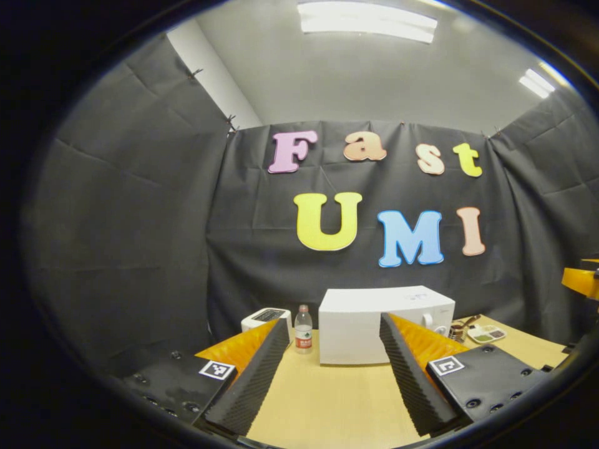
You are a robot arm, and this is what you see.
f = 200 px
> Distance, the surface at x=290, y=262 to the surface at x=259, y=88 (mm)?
approx 2585 millimetres
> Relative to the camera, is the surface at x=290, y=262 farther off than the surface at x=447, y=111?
No
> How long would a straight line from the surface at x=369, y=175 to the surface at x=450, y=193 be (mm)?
Best guess: 520 millimetres.
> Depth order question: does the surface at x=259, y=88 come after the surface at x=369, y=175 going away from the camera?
Yes
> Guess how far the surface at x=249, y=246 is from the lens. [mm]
Its depth is about 1005 millimetres.
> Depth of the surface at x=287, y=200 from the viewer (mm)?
Looks like 1072 millimetres.
